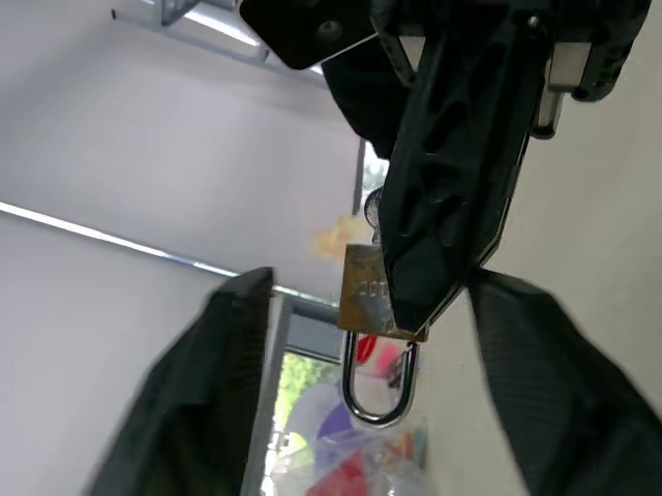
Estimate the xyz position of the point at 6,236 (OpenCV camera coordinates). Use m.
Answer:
(-0.709, -0.031, 0.875)

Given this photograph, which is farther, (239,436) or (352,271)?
(352,271)

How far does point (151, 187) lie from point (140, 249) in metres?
0.196

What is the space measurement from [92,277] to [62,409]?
278mm

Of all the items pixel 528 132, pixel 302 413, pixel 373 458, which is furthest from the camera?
pixel 302 413

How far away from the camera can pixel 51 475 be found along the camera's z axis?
667 millimetres

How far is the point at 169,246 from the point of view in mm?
974

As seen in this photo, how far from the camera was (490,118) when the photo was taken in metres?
0.087

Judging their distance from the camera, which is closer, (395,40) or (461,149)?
(461,149)

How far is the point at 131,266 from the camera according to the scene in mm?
919

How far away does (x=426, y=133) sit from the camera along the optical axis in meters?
0.090

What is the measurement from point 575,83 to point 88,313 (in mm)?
940

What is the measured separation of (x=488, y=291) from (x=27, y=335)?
94.5cm

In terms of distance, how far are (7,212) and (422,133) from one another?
111.0cm

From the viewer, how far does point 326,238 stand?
70.6cm

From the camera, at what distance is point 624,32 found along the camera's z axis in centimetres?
9.4

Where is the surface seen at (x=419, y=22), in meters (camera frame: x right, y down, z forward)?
(0.023, -0.059, 0.105)

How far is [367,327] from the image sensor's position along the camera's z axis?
105 mm

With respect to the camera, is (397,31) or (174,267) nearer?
(397,31)

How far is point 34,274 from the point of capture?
0.848m

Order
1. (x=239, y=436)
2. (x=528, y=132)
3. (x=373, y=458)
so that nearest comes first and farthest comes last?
(x=239, y=436) → (x=528, y=132) → (x=373, y=458)

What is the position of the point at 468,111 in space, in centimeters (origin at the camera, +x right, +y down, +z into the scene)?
(3.0, -3.0, 8.8)

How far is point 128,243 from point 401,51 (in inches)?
38.08
